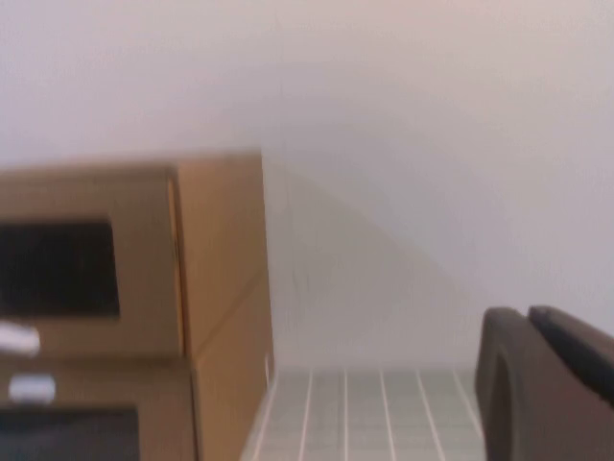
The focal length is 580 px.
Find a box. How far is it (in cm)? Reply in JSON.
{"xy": [129, 261], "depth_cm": 43.9}
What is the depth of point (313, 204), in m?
0.788
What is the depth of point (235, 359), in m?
0.592
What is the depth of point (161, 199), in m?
0.428
